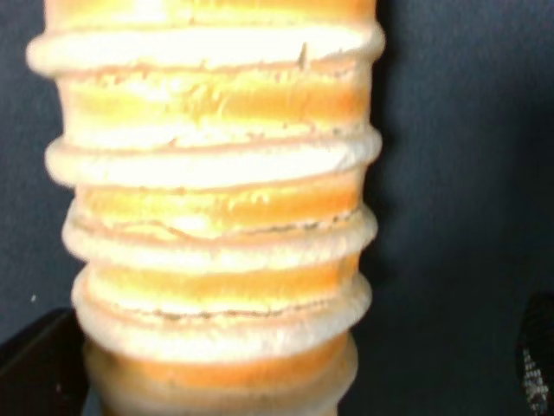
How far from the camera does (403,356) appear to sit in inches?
5.41

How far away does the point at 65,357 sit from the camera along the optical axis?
99 mm

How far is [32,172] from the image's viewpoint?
0.125 metres

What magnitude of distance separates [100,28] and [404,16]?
0.071m

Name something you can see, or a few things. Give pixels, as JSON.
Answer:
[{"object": "loaf", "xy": [212, 225]}]

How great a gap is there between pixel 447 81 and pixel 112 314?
91 mm

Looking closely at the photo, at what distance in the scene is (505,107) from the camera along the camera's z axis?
0.419ft

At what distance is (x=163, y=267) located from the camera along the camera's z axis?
84 mm

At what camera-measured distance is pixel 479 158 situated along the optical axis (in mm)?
130

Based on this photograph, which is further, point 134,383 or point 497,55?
point 497,55

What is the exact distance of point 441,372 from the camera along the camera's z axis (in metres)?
0.139

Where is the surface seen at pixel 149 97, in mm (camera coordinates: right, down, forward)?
(-19, -16, 80)

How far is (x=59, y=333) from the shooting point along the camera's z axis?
0.318 feet

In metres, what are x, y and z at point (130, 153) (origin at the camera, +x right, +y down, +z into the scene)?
(-0.023, -0.008, 0.083)

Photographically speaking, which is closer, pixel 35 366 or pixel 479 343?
pixel 35 366

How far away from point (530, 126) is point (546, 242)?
30 millimetres

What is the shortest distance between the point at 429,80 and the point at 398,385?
78 mm
